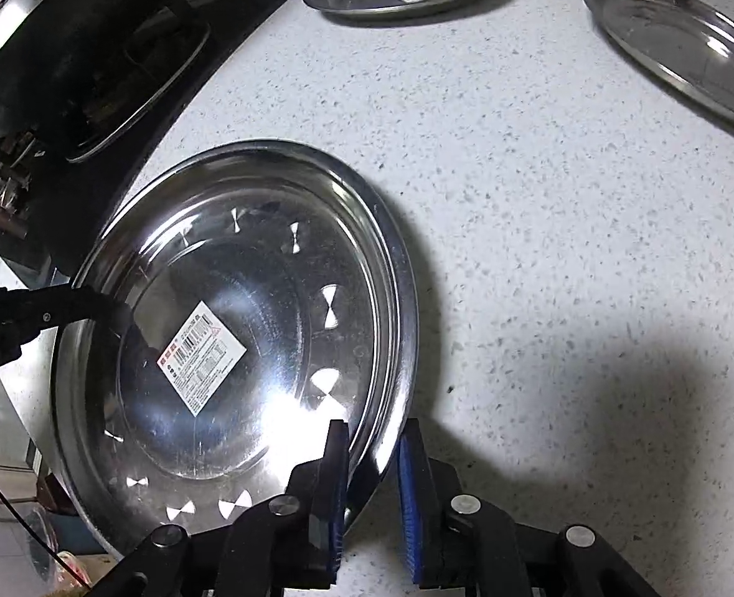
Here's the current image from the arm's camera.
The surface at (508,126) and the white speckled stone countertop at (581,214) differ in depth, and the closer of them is the white speckled stone countertop at (581,214).
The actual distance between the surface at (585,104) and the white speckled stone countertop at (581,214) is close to 7.1 centimeters.
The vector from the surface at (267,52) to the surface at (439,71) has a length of 14.4 centimeters.
